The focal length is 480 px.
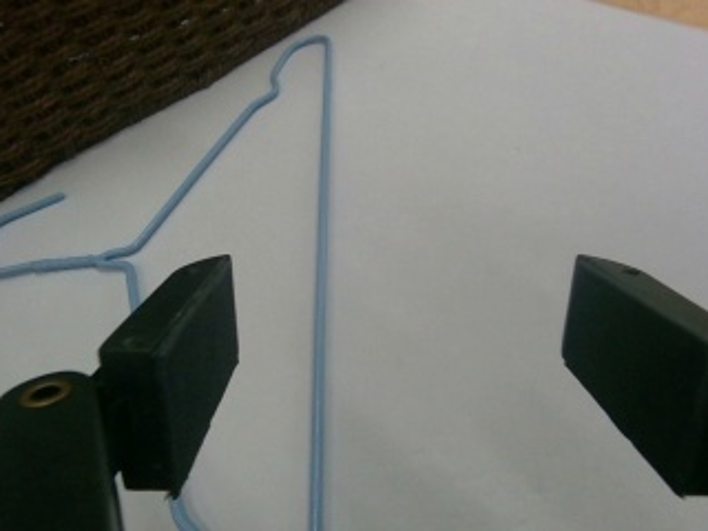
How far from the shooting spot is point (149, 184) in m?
0.28

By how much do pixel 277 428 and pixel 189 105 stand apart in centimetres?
23.6

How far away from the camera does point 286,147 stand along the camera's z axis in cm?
28.9

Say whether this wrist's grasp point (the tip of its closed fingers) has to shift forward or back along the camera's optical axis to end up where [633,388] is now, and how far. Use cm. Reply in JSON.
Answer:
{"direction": "back", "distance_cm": 3.2}

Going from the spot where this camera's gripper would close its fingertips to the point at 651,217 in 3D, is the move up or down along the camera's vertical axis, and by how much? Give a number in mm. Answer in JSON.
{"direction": "up", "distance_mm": 31}

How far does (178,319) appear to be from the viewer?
7.6 cm

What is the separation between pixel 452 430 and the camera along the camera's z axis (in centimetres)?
17.9

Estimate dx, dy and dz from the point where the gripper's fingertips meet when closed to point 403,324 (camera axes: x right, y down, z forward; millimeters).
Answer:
(13, 17, 96)

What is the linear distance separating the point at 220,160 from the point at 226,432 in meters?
0.17

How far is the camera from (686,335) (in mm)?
69

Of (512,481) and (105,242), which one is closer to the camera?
(512,481)

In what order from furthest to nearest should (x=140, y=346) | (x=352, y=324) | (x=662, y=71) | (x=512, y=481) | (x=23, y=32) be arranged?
(x=662, y=71), (x=23, y=32), (x=352, y=324), (x=512, y=481), (x=140, y=346)

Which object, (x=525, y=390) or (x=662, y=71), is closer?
(x=525, y=390)

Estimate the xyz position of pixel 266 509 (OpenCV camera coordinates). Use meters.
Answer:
(-0.031, 0.087, 0.171)

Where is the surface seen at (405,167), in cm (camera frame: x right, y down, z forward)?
(2.9, -5.5, 26.7)

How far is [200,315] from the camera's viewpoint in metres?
0.08

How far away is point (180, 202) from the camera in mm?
271

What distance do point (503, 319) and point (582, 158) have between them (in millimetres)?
112

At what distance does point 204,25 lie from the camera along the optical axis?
1.031 feet

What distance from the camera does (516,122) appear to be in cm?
27.9

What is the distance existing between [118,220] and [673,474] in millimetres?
272

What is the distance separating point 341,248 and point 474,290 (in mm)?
67

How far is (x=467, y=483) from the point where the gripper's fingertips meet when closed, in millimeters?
93

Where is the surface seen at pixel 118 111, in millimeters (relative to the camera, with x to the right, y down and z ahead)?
(-150, -98, 305)

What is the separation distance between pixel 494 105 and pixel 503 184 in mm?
68

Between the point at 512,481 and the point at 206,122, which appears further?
the point at 206,122

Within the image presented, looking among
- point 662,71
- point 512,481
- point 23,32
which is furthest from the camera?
point 662,71
